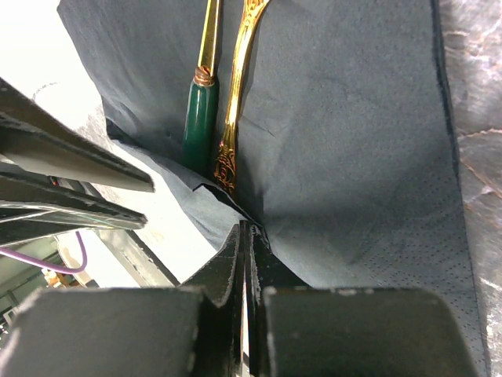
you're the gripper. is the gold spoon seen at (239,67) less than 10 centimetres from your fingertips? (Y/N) Y
